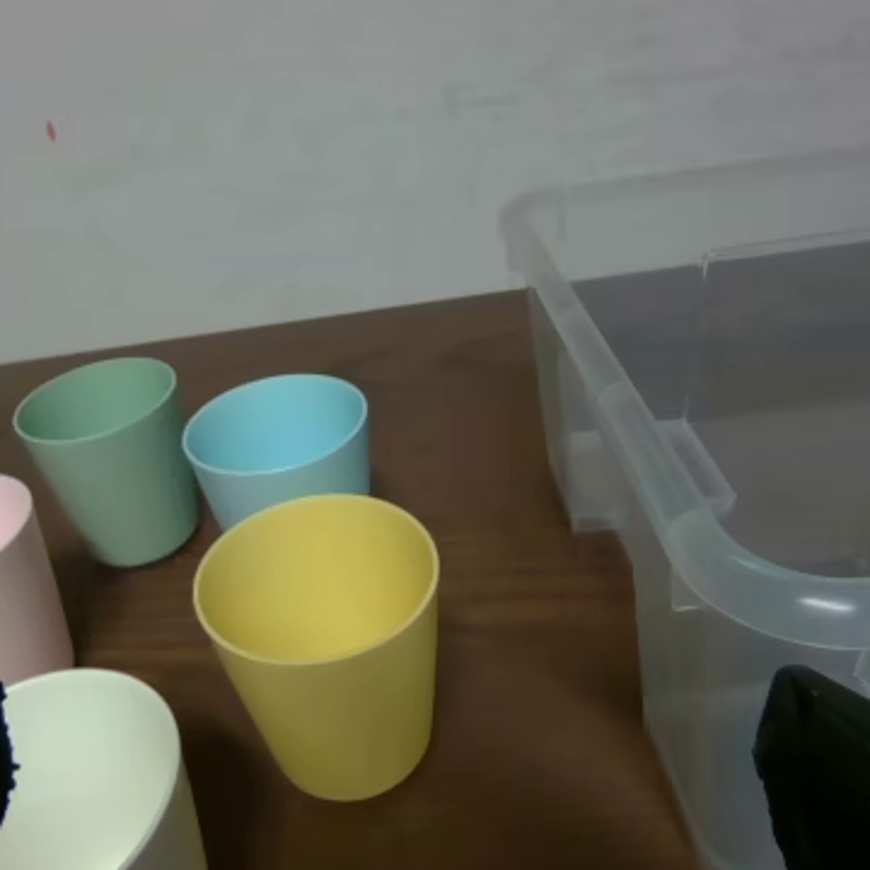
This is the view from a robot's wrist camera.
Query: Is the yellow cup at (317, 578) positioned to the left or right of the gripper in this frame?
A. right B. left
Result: B
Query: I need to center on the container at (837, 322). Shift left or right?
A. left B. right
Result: B
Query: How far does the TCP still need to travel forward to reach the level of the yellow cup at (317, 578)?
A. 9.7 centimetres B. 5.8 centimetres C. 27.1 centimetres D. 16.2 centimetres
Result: D
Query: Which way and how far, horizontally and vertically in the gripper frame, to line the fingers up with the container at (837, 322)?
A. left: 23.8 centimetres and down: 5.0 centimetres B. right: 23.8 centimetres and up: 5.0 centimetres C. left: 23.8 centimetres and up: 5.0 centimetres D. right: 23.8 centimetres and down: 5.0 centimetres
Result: D
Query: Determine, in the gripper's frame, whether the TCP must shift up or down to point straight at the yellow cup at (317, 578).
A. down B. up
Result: A
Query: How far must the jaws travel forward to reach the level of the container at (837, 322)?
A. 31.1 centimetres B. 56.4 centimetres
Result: A
